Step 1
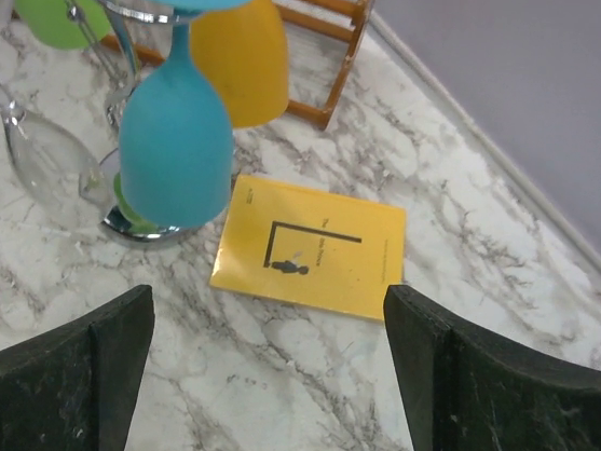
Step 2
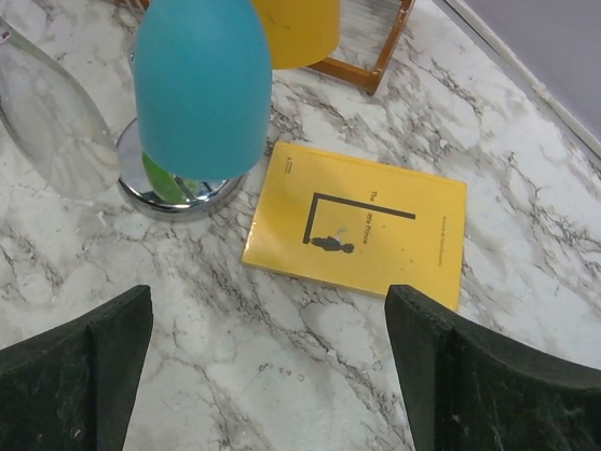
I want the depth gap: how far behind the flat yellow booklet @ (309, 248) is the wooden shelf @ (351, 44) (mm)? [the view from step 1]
85 millimetres
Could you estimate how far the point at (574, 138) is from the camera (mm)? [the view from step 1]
540 millimetres
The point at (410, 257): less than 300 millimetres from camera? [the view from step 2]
nope
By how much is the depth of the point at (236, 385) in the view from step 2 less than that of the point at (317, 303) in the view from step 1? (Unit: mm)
95 millimetres
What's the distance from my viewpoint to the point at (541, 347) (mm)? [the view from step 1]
502 millimetres
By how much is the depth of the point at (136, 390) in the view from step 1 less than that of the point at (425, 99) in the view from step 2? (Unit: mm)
410 millimetres
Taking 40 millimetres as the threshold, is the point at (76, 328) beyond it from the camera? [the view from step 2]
yep
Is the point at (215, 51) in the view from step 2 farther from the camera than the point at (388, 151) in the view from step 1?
nope
